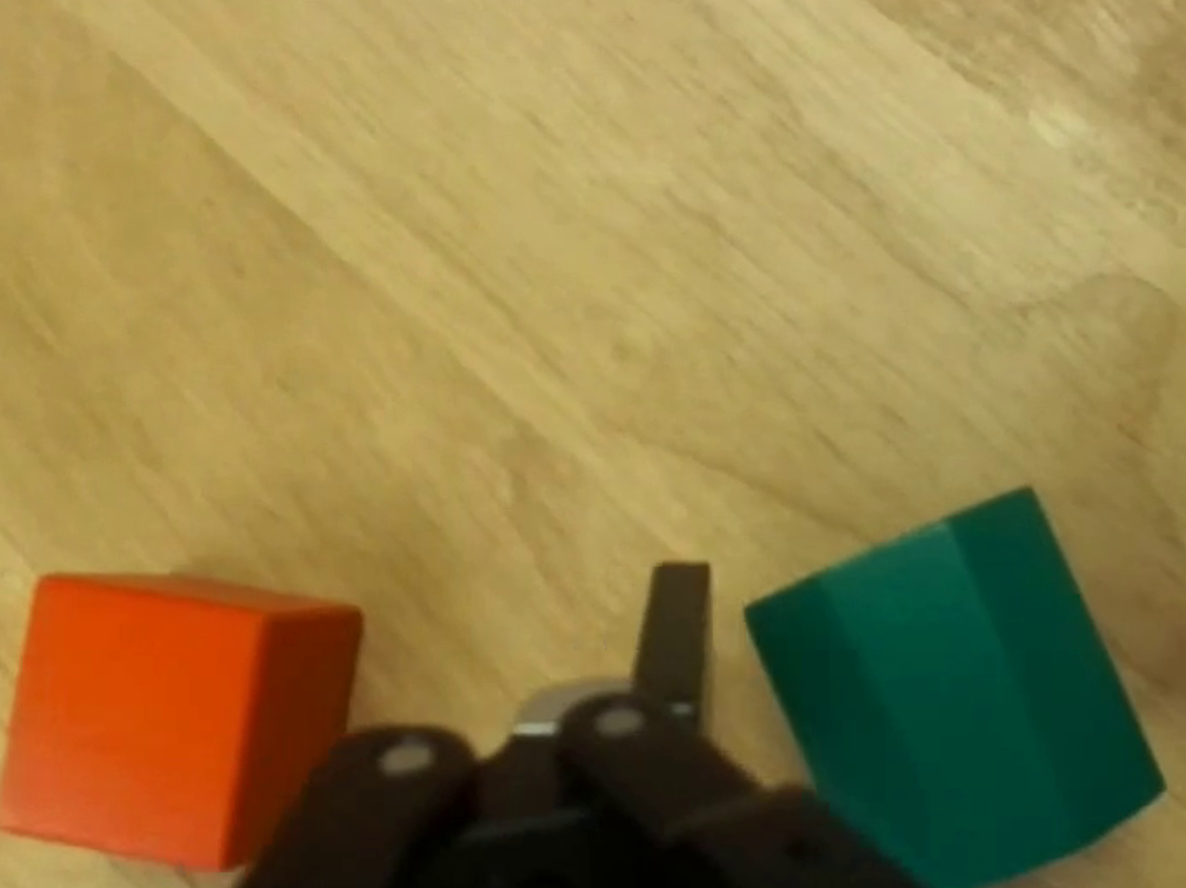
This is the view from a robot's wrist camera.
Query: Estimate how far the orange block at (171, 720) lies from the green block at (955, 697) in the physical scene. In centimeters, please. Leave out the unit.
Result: 9.8
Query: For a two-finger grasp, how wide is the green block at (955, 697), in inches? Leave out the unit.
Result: 1.4
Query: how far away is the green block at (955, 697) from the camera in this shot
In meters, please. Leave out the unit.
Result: 0.137
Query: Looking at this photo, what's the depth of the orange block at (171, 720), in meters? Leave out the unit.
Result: 0.160
